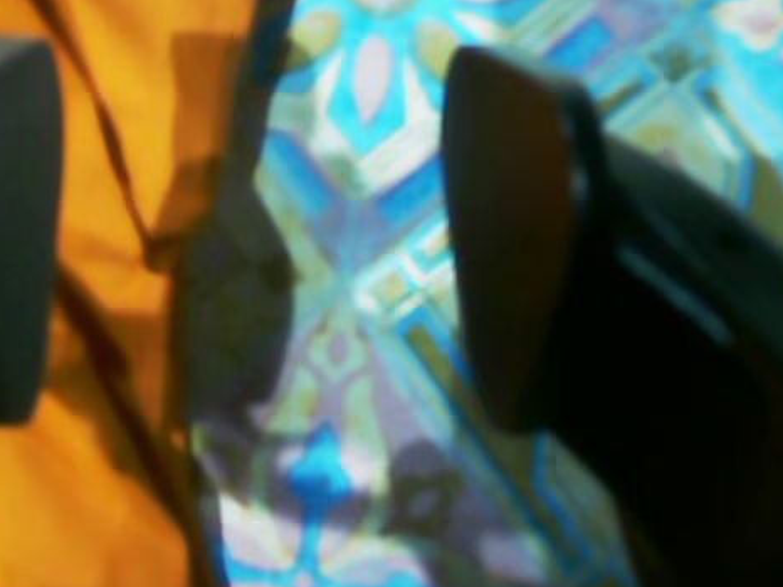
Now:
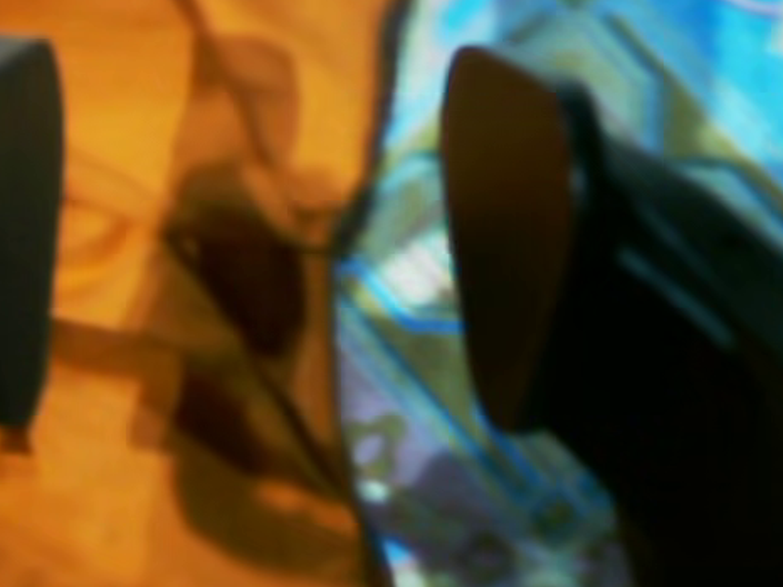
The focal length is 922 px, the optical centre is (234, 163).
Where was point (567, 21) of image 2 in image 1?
[665, 92]
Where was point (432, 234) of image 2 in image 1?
hidden
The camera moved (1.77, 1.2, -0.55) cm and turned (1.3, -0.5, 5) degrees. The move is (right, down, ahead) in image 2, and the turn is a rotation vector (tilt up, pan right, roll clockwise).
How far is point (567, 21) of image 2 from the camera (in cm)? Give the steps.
Same point in image 1: (665, 92)
Lens distortion: small
Without the rotation = (665, 92) rotated by (-1.3, 0.5, -5) degrees = (667, 75)
Disparity in x = 667 - 567 = 100 px
Pixels from centre = 667 - 234 = 433 px
Depth = (focal length * move right - pixels from centre * move ahead) / disparity = (922 * 1.77 - 433 * (-0.55)) / 100 = (1631.94 - (-238.15)) / 100 = 1870.09 / 100 = 18.7 cm
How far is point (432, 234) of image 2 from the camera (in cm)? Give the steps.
Same point in image 1: hidden, so can't triangulate
Depth: about 19.3 cm
